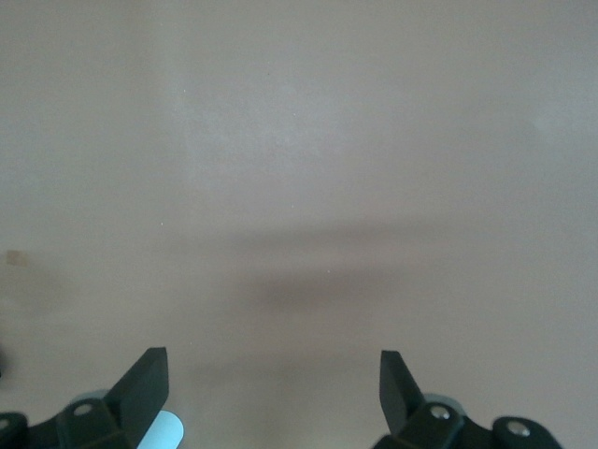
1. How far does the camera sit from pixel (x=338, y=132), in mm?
549
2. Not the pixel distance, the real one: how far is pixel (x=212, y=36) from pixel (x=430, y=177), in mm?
388
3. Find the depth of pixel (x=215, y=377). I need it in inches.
23.6
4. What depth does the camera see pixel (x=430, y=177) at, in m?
0.561
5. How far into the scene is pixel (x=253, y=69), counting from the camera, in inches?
21.0
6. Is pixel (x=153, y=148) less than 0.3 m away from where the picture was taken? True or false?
false
